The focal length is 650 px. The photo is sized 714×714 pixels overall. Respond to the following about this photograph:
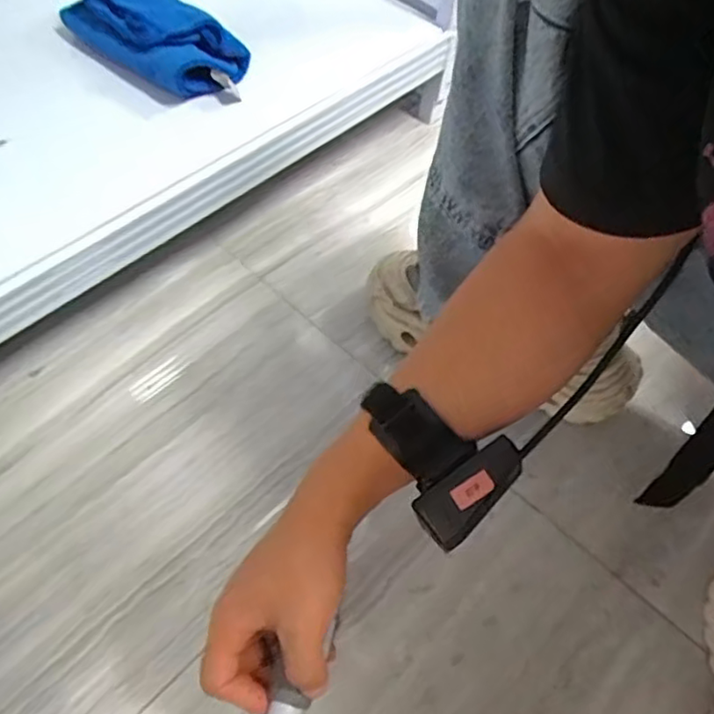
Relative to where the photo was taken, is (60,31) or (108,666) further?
(60,31)

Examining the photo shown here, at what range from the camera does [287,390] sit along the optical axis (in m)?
0.65

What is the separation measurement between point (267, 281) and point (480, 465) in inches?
16.22

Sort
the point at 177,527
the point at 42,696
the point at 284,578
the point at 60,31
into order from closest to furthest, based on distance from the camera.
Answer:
1. the point at 284,578
2. the point at 42,696
3. the point at 177,527
4. the point at 60,31

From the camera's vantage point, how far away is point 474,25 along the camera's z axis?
377mm

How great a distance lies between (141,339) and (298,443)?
0.656 feet

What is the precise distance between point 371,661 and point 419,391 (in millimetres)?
269

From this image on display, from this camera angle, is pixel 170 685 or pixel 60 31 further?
pixel 60 31

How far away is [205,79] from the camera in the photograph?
0.66m

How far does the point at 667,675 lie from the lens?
0.53 metres

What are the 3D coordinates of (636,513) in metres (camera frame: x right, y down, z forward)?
(0.257, 0.144, 0.601)

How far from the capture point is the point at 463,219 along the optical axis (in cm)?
45.9

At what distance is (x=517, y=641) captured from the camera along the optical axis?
1.765 ft

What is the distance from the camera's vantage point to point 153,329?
2.210 feet

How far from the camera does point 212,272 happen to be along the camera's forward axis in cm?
72.3

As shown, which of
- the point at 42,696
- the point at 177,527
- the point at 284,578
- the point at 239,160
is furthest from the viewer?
the point at 239,160

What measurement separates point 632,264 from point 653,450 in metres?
0.34

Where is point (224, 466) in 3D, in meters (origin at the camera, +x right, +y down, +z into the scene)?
(-0.122, 0.101, 0.599)

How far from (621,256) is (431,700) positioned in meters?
0.37

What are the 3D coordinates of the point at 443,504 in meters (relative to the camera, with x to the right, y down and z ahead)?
(0.049, 0.084, 0.370)

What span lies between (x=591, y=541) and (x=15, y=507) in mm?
510

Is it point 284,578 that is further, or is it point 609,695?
point 609,695

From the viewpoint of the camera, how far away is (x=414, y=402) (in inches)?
14.71
